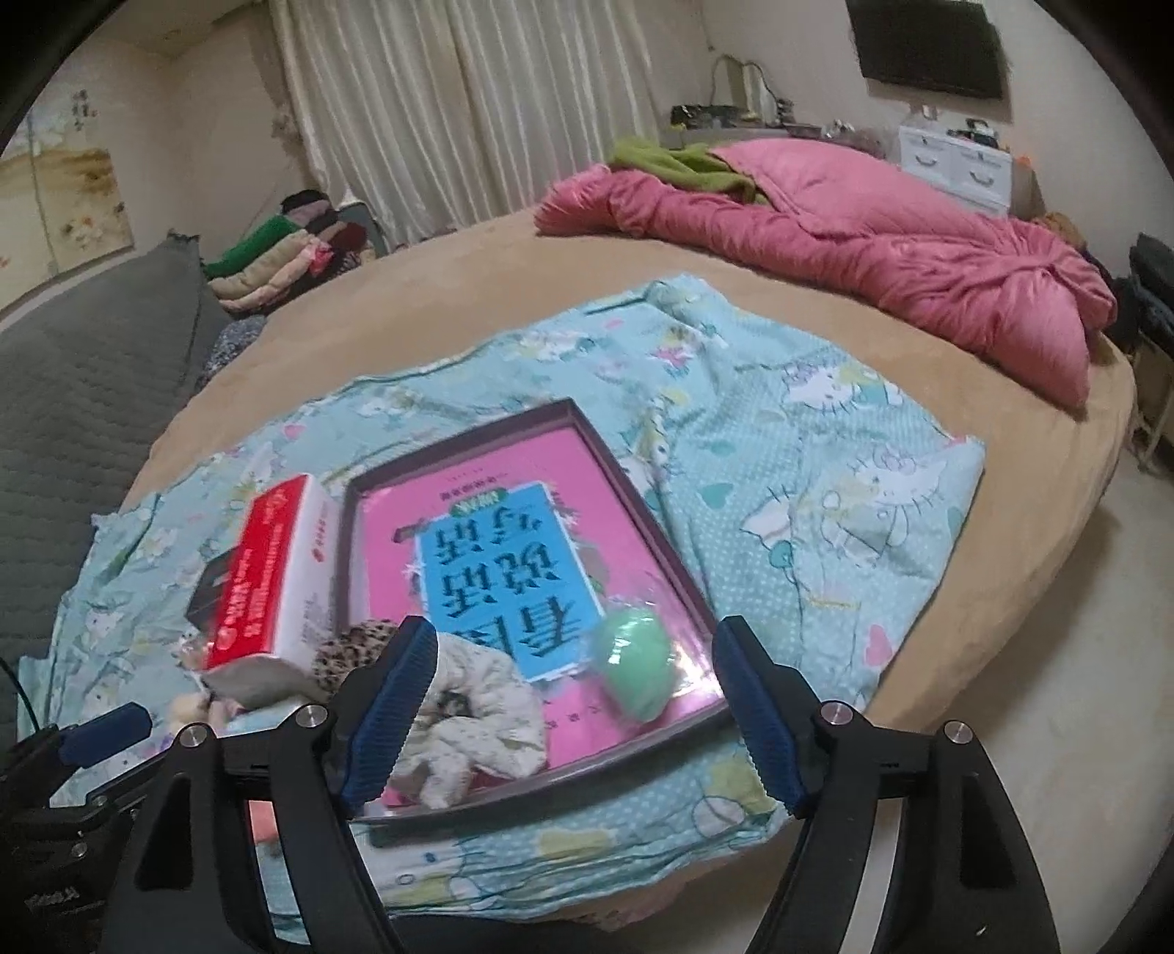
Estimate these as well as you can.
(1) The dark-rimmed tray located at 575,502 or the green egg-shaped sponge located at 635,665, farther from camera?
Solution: dark-rimmed tray
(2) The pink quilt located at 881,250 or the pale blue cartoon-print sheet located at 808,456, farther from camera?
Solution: pink quilt
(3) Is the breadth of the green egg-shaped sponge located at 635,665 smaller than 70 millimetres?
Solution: Yes
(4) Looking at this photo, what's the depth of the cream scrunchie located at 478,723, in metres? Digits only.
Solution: 0.211
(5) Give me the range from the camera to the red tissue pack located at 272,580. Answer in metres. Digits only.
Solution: 0.242
